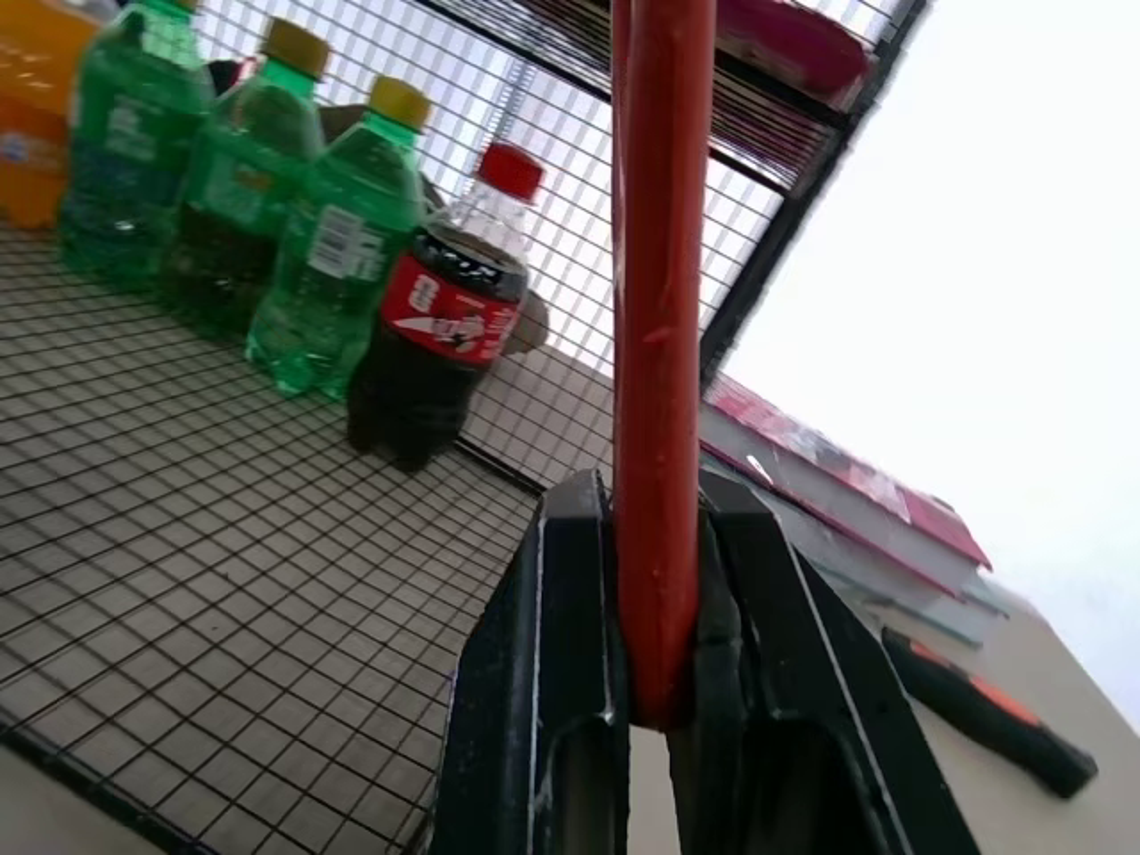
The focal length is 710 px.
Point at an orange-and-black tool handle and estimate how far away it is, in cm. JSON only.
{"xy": [989, 715], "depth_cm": 38.9}
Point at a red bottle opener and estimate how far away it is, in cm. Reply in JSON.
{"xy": [659, 321], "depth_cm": 5.9}
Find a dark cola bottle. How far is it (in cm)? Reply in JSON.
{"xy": [437, 328], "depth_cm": 30.5}
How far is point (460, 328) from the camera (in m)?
0.307
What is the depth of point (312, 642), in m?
0.226
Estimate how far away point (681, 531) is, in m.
0.062
